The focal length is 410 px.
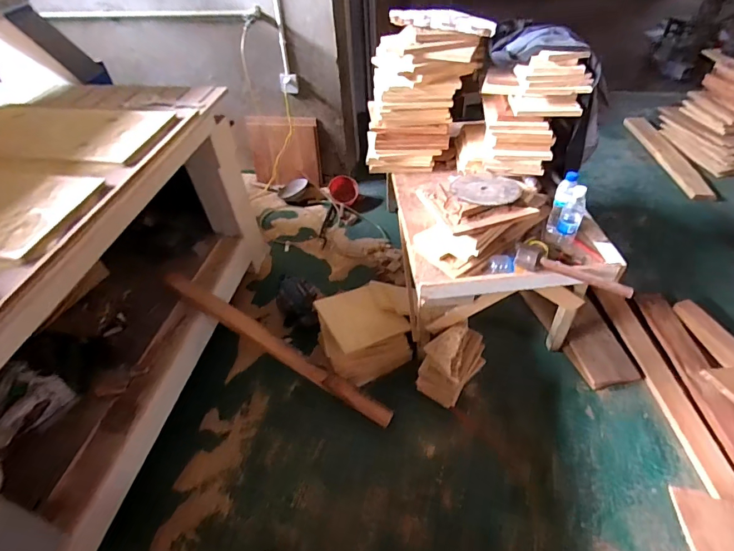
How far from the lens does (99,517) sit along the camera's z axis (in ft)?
3.60

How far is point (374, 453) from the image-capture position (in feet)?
4.52

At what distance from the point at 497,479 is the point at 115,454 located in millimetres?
1170

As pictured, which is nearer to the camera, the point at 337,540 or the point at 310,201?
the point at 337,540

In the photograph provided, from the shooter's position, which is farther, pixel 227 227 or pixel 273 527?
pixel 227 227

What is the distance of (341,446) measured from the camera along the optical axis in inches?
54.85

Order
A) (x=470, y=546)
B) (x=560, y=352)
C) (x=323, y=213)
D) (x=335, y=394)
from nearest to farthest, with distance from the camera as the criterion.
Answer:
1. (x=470, y=546)
2. (x=335, y=394)
3. (x=560, y=352)
4. (x=323, y=213)

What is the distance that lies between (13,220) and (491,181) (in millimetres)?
1276

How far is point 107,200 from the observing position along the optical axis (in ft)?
3.36

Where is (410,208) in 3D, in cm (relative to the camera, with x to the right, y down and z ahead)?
(16.1, -25.1, 152.4)

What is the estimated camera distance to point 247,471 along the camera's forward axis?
1.37 metres

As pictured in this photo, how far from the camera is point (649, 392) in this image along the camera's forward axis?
1440 millimetres

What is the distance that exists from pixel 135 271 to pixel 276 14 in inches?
54.20

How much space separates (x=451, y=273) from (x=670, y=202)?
171.1 cm

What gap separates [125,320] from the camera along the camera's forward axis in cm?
144.7

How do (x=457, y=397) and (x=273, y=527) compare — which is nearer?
(x=273, y=527)

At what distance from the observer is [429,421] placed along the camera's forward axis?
55.59 inches

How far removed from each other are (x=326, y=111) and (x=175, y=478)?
1.79 metres

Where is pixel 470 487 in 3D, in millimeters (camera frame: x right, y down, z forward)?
(323, 659, 1269)

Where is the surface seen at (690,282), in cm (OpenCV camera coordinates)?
(155.1, 3.3, 195.4)

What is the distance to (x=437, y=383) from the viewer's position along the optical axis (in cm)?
134.7

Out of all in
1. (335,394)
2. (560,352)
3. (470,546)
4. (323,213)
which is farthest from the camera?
(323,213)

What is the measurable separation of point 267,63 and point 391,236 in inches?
42.07
